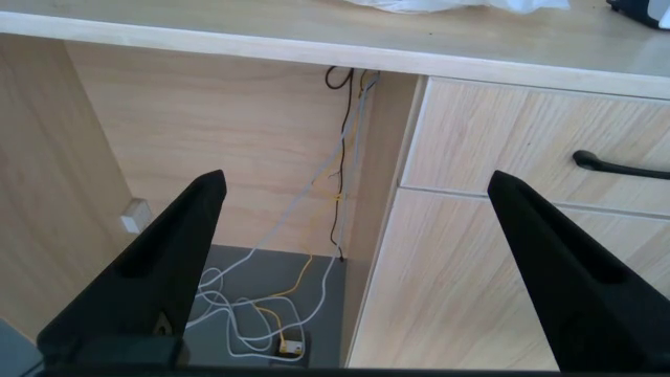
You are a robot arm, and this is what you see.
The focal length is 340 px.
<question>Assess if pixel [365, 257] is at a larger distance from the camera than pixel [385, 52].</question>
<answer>yes</answer>
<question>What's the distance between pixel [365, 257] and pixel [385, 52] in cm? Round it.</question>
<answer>39</answer>
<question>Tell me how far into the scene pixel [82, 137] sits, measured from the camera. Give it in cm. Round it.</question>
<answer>92</answer>
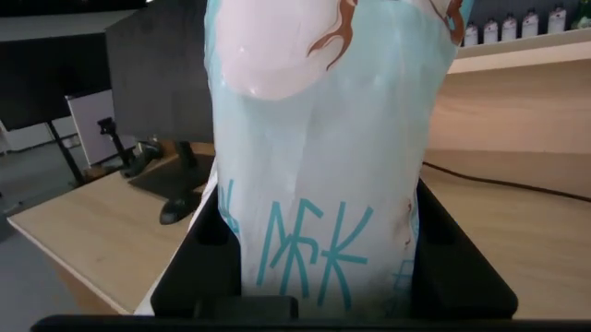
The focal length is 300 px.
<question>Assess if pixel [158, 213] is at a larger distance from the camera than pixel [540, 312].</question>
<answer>yes</answer>
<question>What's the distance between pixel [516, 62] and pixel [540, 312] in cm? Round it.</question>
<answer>31</answer>
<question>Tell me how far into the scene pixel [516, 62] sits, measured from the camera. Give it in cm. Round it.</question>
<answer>39</answer>
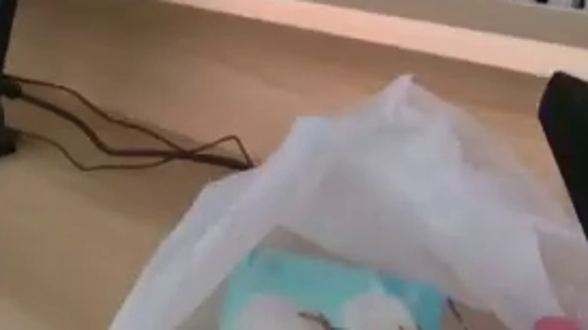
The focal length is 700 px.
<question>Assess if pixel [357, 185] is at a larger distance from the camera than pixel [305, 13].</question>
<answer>no</answer>
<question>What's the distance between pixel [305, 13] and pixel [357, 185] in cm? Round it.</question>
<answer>16</answer>
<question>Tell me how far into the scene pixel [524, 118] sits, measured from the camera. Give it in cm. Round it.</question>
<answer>47</answer>
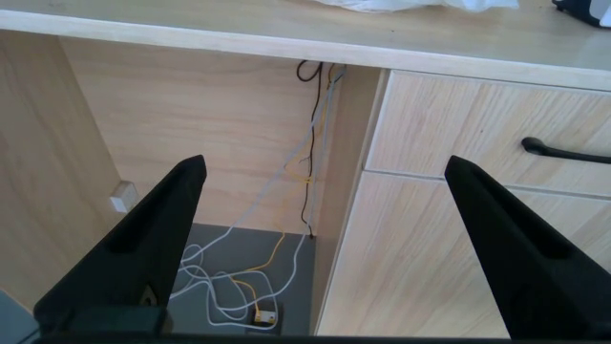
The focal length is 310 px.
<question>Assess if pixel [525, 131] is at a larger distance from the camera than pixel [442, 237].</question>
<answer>no</answer>
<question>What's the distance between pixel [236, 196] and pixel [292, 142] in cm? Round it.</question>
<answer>34</answer>
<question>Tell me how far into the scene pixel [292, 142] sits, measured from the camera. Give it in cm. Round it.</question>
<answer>100</answer>
